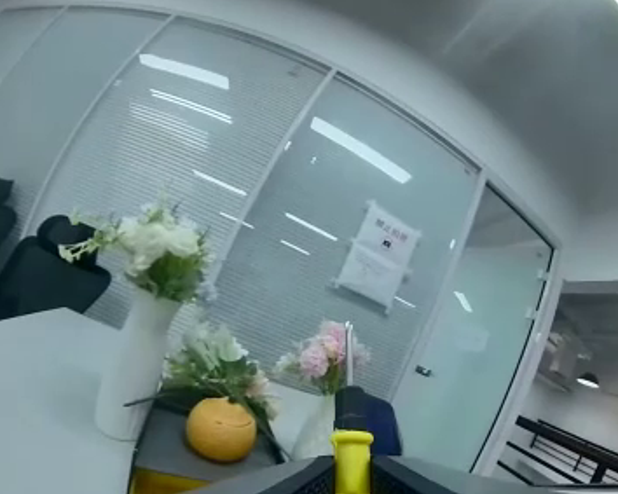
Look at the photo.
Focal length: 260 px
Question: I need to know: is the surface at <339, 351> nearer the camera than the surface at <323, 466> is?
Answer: no

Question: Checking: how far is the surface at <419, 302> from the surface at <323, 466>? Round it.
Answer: about 143 cm

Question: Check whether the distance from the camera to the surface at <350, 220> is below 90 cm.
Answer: no

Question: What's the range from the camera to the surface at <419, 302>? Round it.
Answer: about 135 cm

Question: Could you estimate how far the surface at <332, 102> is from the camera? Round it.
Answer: about 151 cm

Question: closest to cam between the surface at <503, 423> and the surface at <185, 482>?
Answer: the surface at <185, 482>

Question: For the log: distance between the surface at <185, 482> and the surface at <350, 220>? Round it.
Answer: about 128 cm

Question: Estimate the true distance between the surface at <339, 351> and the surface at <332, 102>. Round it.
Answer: about 152 cm

